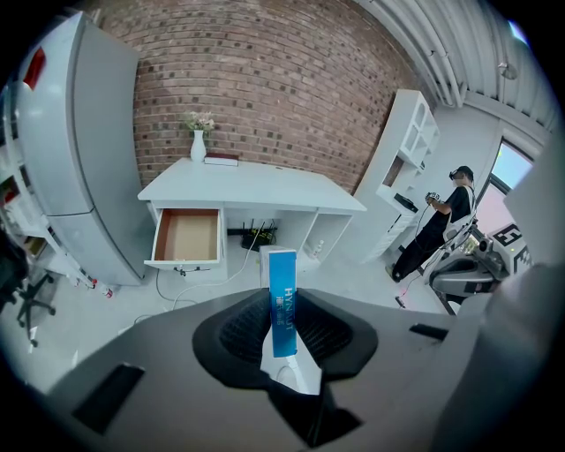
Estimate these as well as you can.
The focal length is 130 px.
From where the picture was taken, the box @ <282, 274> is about 10.2 cm away.
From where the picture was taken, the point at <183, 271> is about 46.1 cm away.
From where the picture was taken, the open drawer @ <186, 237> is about 61.5 cm away.
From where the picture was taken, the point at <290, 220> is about 115.9 cm away.
